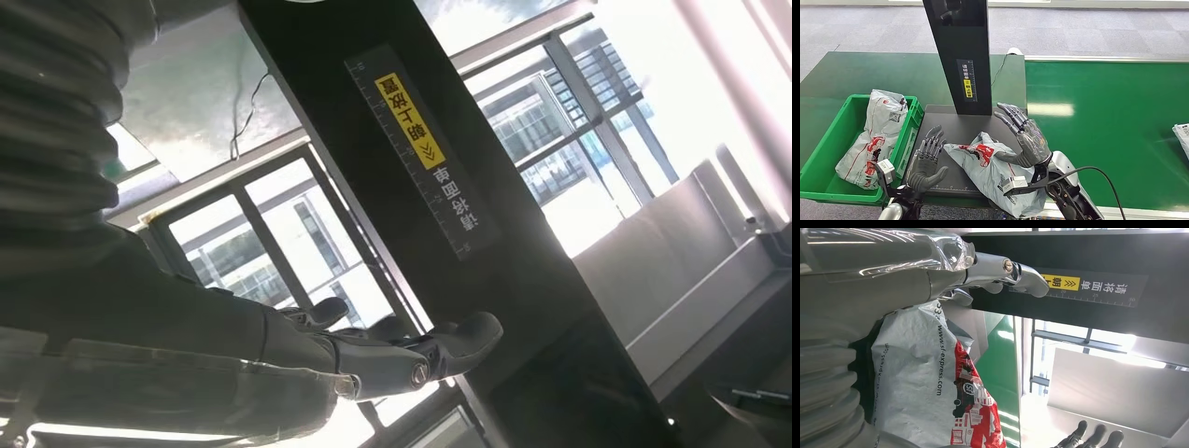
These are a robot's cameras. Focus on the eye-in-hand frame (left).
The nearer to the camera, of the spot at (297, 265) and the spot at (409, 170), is the spot at (409, 170).
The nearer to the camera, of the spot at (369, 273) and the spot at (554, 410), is the spot at (554, 410).
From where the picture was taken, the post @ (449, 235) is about 35.8 centimetres away.
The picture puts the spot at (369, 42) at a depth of 36.8 centimetres.
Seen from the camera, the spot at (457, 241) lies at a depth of 35.9 centimetres.
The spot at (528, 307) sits 36.2 centimetres from the camera.
